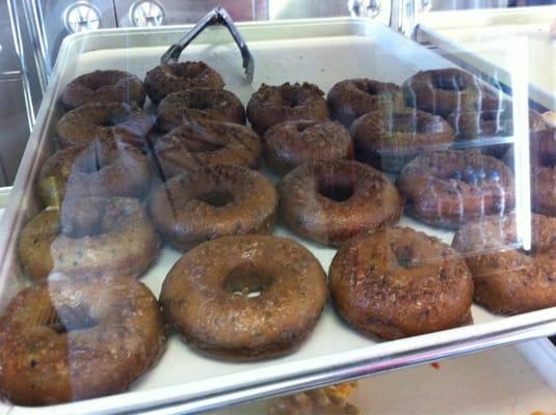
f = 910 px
Looking at the donut near 245,297, how wide is it (inches)? -> 4.0
Width of the metal tongs near 201,26 greater than 6 in? -> no
How far from the metal tongs near 201,26 is the donut near 245,297 (inches)? -> 14.4
